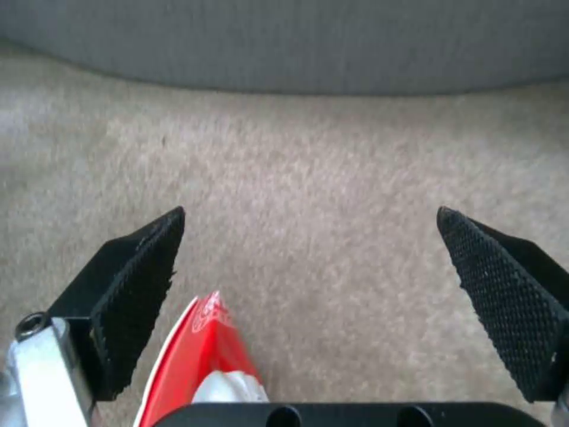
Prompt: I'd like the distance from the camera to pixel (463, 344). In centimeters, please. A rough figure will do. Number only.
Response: 23

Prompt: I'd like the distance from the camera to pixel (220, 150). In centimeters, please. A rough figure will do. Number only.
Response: 33

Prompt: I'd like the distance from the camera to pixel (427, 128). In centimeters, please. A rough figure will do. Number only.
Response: 34

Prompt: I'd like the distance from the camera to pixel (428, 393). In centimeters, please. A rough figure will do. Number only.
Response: 21

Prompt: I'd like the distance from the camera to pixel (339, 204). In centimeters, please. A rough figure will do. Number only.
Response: 30

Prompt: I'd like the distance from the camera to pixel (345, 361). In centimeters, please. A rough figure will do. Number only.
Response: 22

